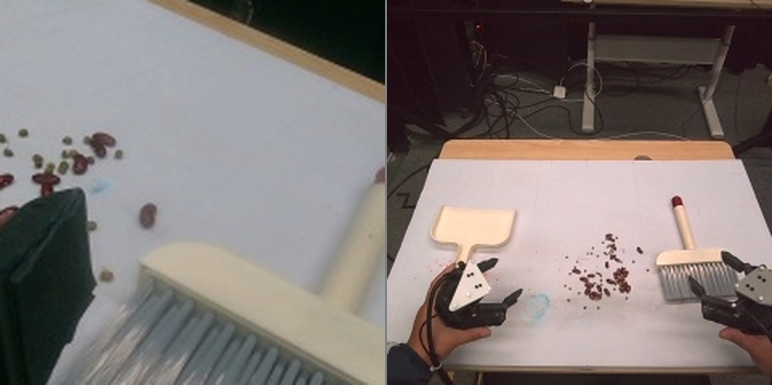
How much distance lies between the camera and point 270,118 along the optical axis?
37.5 cm

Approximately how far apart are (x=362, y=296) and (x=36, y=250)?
0.670 feet

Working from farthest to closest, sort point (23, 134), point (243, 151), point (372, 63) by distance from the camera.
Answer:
point (372, 63) → point (243, 151) → point (23, 134)

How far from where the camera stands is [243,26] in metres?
0.566

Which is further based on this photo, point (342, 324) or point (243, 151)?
point (243, 151)

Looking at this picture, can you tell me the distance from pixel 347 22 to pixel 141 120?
1596 mm

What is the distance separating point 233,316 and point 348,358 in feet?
0.153

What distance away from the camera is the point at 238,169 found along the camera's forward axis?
31.6 cm

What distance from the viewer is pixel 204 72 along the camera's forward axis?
0.418 meters

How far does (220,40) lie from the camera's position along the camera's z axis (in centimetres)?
47.9

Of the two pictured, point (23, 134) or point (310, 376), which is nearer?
point (310, 376)

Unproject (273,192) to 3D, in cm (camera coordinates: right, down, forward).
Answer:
(4.9, 0.0, 30.2)

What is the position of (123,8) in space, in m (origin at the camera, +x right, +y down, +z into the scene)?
(-0.067, -0.181, 0.500)

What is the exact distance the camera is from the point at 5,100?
1.080ft

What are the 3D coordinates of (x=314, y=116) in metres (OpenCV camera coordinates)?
(0.097, -0.060, 0.393)

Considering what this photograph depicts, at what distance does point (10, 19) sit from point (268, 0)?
1636 millimetres

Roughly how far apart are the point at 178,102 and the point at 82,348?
0.713 ft

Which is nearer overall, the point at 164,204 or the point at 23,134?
the point at 164,204

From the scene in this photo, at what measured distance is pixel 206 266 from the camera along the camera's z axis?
212 mm

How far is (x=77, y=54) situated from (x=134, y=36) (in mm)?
70

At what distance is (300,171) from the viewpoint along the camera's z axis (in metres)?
0.326

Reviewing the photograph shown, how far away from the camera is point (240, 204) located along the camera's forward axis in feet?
0.945

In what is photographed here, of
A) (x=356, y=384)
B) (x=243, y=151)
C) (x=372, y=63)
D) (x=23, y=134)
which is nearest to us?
(x=356, y=384)
